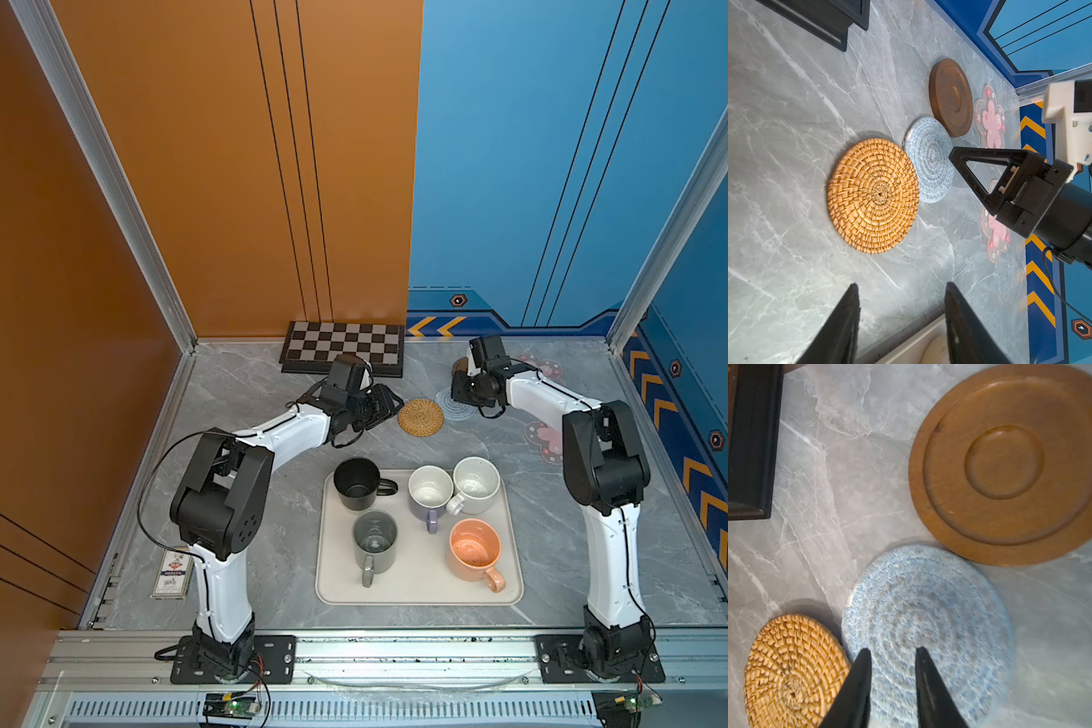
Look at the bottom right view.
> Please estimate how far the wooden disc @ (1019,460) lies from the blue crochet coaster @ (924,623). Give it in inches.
4.1 inches
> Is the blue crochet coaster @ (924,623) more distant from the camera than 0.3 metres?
nope
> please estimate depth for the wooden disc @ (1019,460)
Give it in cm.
12.1 centimetres
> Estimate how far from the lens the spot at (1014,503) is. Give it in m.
0.118 metres
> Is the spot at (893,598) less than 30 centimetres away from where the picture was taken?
yep
